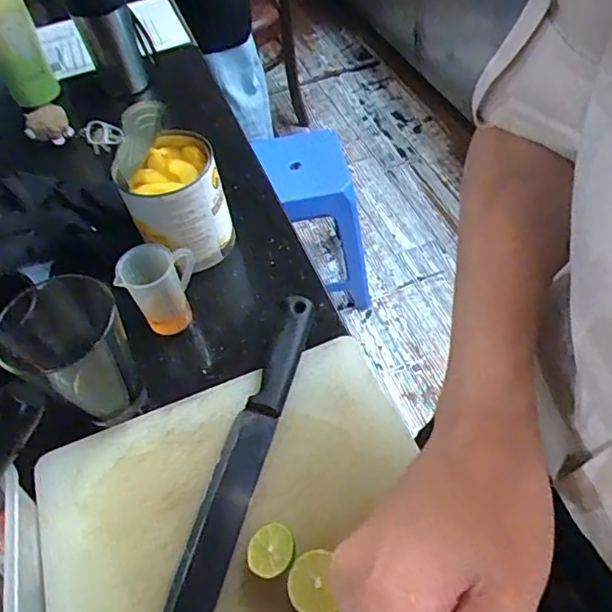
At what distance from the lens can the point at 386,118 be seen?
6.929ft

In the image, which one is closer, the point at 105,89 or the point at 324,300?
the point at 324,300

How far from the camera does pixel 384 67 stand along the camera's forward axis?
2279 mm

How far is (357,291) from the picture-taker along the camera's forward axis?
1.547 m

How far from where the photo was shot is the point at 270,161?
128.5cm

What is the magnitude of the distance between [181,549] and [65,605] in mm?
87

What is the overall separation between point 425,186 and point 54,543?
1.690 meters

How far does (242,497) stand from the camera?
1.388ft

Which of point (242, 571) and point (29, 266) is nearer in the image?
point (242, 571)

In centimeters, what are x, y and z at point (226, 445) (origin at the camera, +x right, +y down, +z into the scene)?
(-6.4, 11.4, 43.9)

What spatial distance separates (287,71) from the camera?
219.4 centimetres

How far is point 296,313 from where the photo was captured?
49.6cm

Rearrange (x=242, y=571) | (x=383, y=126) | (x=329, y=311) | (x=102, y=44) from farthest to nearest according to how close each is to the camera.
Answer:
(x=383, y=126) > (x=102, y=44) > (x=329, y=311) > (x=242, y=571)

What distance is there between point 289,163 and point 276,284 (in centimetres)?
81.1

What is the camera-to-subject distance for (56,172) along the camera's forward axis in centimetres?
78.1

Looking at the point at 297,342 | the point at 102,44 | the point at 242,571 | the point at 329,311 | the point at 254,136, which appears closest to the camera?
the point at 242,571

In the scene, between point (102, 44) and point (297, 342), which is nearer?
point (297, 342)

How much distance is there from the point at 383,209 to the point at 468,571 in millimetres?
1691

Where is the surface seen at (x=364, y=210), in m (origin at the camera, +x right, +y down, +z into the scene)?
(0.193, -0.315, 1.784)

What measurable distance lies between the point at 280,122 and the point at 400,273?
0.945 m

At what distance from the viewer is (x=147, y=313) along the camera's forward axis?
1.716 ft

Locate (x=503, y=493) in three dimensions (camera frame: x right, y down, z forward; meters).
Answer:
(0.070, 0.067, 0.193)

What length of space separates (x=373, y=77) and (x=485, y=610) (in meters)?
2.349
